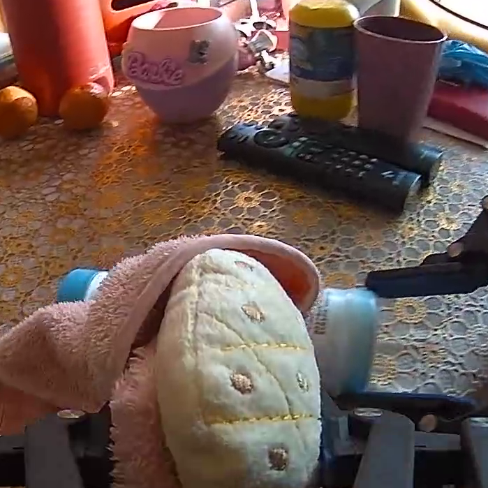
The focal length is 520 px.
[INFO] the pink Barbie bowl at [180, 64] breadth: 0.101m
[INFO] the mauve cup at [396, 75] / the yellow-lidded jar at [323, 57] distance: 0.067m
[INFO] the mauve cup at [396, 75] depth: 0.379m
